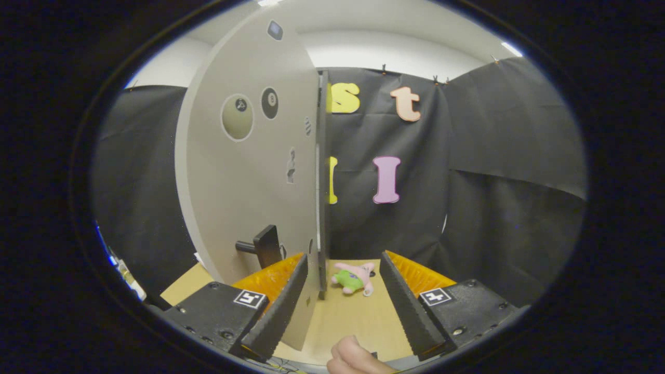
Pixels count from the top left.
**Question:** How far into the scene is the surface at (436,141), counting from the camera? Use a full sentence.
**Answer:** As far as I can tell, the surface at (436,141) is 849 mm from the camera.

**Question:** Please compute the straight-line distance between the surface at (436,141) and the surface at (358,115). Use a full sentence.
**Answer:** Between the surface at (436,141) and the surface at (358,115), the distance is 498 mm.

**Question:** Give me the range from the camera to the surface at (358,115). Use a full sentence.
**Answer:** The distance from the camera to the surface at (358,115) is 865 mm.

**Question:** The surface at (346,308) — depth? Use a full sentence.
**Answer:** The distance from the camera to the surface at (346,308) is 510 mm.

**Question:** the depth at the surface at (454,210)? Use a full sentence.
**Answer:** The surface at (454,210) lies at roughly 863 mm from the camera.

